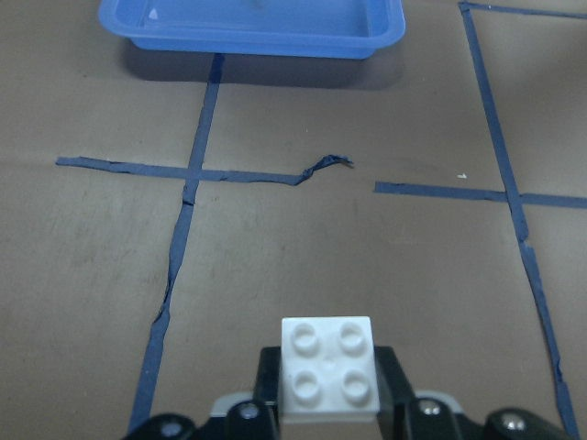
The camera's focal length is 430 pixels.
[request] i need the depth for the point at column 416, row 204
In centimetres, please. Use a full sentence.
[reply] The point at column 416, row 204 is at a depth of 31.1 centimetres.
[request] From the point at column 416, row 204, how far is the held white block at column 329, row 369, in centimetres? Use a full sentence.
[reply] As the crow flies, the point at column 416, row 204 to the held white block at column 329, row 369 is 19.4 centimetres.
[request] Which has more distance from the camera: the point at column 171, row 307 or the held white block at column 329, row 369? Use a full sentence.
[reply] Depth comparison of the held white block at column 329, row 369 and the point at column 171, row 307: the farther is the point at column 171, row 307.
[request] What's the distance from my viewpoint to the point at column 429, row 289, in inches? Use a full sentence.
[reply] The depth of the point at column 429, row 289 is 10.9 inches.
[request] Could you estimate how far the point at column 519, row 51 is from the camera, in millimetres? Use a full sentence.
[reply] The point at column 519, row 51 is at a depth of 409 millimetres.
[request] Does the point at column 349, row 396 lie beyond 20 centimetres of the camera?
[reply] No.
